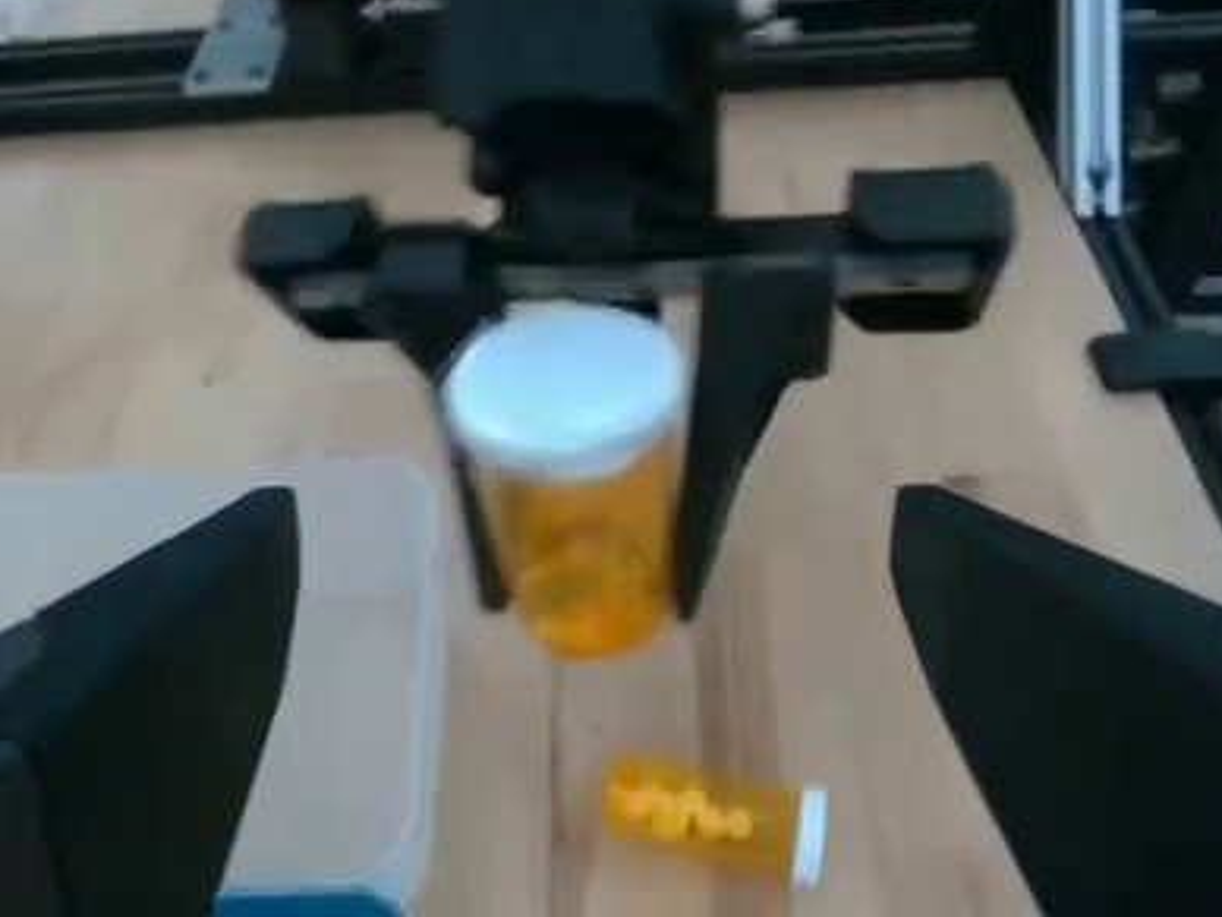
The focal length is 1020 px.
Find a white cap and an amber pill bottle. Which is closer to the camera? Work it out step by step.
White cap: pixel (810, 827), depth ≈ 27.8 cm
Amber pill bottle: pixel (568, 382), depth ≈ 19.2 cm
Comparison: 19.2 < 27.8
Closer to the camera: amber pill bottle
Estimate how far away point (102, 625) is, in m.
0.07
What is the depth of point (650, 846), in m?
0.30
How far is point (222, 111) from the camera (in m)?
0.57
